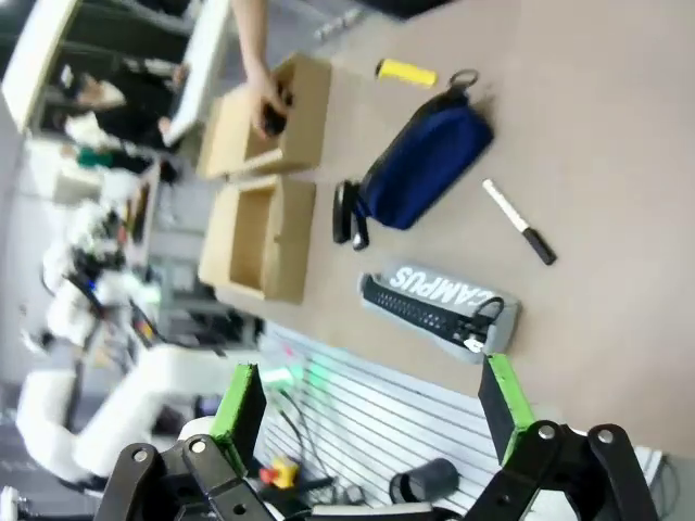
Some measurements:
> What is the Euclidean distance between pixel x=369, y=358 and pixel x=150, y=290, in millimeters? Answer in a sentence.
Taking depth into account, pixel x=369, y=358 and pixel x=150, y=290 are 2170 mm apart.
> What's the z-distance of pixel x=514, y=497 from the camera, in millimeters? Answer in a sentence.
The camera is separated from pixel x=514, y=497 by 70 mm.
> Can you measure pixel x=490, y=227 to pixel x=330, y=91, in millimeters? Answer in a sentence.
The Euclidean distance from pixel x=490, y=227 to pixel x=330, y=91 measures 489 mm.
> Nearer to camera: pixel x=490, y=227, or pixel x=150, y=290? Answer in a sentence.
Comparing pixel x=490, y=227 with pixel x=150, y=290, the nearer to the camera is pixel x=490, y=227.
> Tell me the distance from the viewpoint to pixel x=624, y=283. I need it in millimeters. Answer in a sentence.
Along the camera's viewing axis, pixel x=624, y=283 is 333 mm out.
> What's the depth to pixel x=330, y=91, in millimeters? Answer in a sentence.
Pixel x=330, y=91 lies at roughly 774 mm from the camera.
